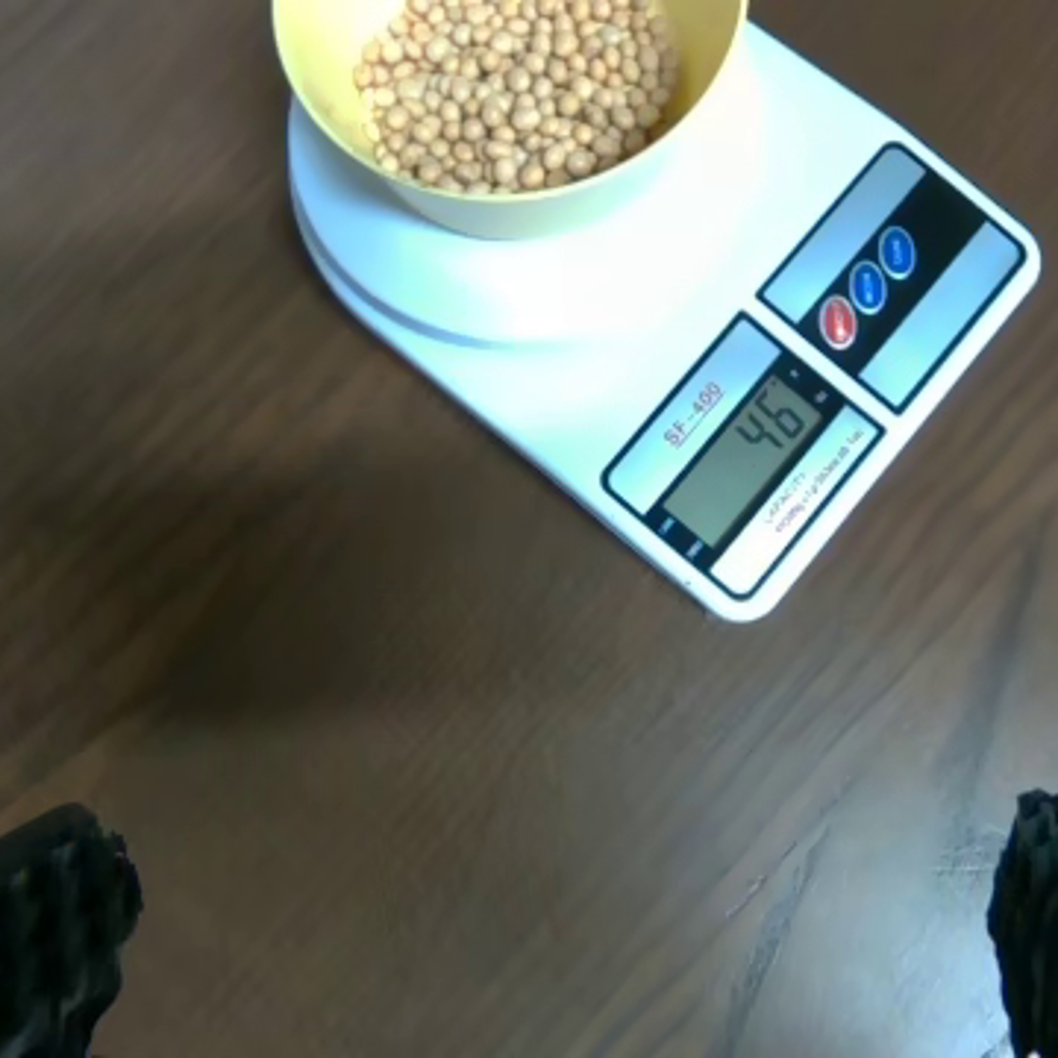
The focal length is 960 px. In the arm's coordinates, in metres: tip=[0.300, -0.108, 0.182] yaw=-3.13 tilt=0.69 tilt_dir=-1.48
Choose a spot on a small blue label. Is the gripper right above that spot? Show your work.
Small blue label: pixel (897, 245)
Where the gripper would land: (603, 793)
Error right in the picture ≈ 0.089 m
Error up in the picture ≈ 0.161 m
Picture right, in the arm's axes = (cos(yaw), sin(yaw)) = (cos(-3.13), sin(-3.13)) = (-1.000, -0.012)
Picture up, in the arm's axes = (-sin(yaw), cos(yaw)) = (0.012, -1.000)
Move = error right × picture right + error up × picture up = 0.089 × (-1.000, -0.012) + 0.161 × (0.012, -1.000) = (-0.087, -0.162) m
Target = tip + move = (0.300, -0.108) + (-0.087, -0.162) = (0.213, -0.270) m
Length of the move = √((-0.087)² + (-0.162)²) = 0.184 m
Lined up (within 0.02 m)? 0.184 ≥ 0.02, so no
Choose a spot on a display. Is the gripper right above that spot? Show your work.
Display: pixel (768, 430)
Where the gripper would land: (603, 793)
Error right in the picture ≈ 0.048 m
Error up in the picture ≈ 0.103 m
Picture right, in the arm's axes = (cos(yaw), sin(yaw)) = (cos(-3.13), sin(-3.13)) = (-1.000, -0.012)
Picture up, in the arm's axes = (-sin(yaw), cos(yaw)) = (0.012, -1.000)
Move = error right × picture right + error up × picture up = 0.048 × (-1.000, -0.012) + 0.103 × (0.012, -1.000) = (-0.047, -0.104) m
Target = tip + move = (0.300, -0.108) + (-0.047, -0.104) = (0.253, -0.212) m
Length of the move = √((-0.047)² + (-0.104)²) = 0.114 m
Lined up (within 0.02 m)? 0.114 ≥ 0.02, so no
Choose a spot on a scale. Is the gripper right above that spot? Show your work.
Scale: pixel (709, 351)
Where the gripper would land: (603, 793)
Error right in the picture ≈ 0.031 m
Error up in the picture ≈ 0.127 m
Picture right, in the arm's axes = (cos(yaw), sin(yaw)) = (cos(-3.13), sin(-3.13)) = (-1.000, -0.012)
Picture up, in the arm's axes = (-sin(yaw), cos(yaw)) = (0.012, -1.000)
Move = error right × picture right + error up × picture up = 0.031 × (-1.000, -0.012) + 0.127 × (0.012, -1.000) = (-0.029, -0.127) m
Target = tip + move = (0.300, -0.108) + (-0.029, -0.127) = (0.271, -0.235) m
Length of the move = √((-0.029)² + (-0.127)²) = 0.130 m
Lined up (within 0.02 m)? 0.130 ≥ 0.02, so no
